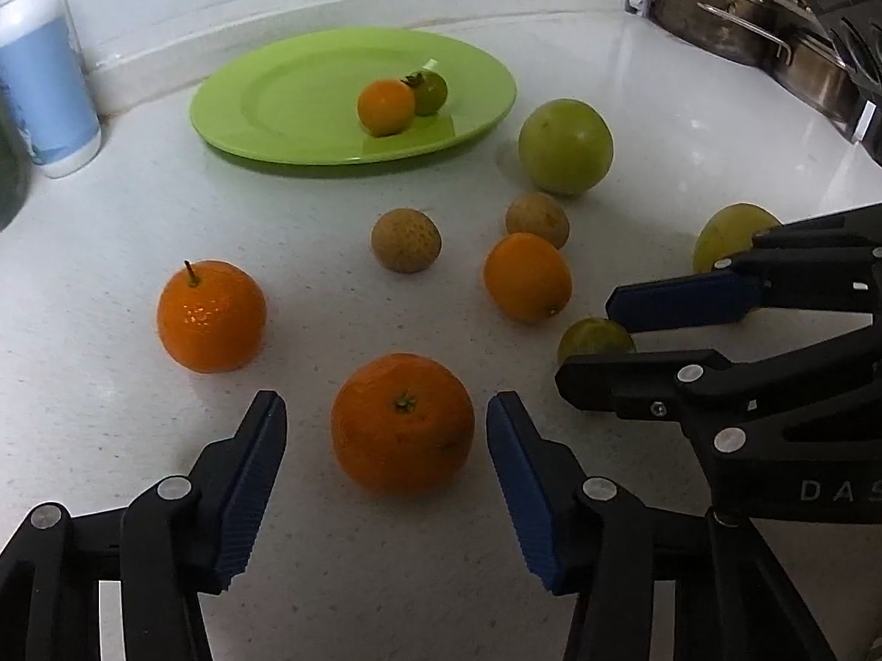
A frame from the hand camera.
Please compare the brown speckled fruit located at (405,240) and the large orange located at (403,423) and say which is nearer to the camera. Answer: The large orange.
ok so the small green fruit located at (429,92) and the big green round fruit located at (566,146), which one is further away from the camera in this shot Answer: The small green fruit.
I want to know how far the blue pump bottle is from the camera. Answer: 8in.
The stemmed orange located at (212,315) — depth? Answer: 6in.
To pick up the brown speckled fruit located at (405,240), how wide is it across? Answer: 1in.
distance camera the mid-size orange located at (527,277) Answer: 6in.
